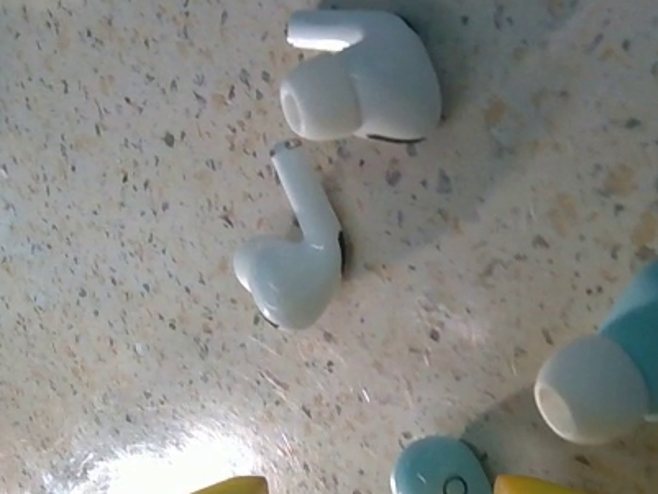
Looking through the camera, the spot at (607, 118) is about 8.0 cm away.
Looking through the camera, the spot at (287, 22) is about 11.4 cm away.
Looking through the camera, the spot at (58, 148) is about 18.4 cm away.
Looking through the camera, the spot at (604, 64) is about 7.9 cm away.
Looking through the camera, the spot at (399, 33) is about 9.2 cm away.
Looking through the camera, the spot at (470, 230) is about 9.7 cm away.
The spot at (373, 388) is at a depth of 11.9 cm.
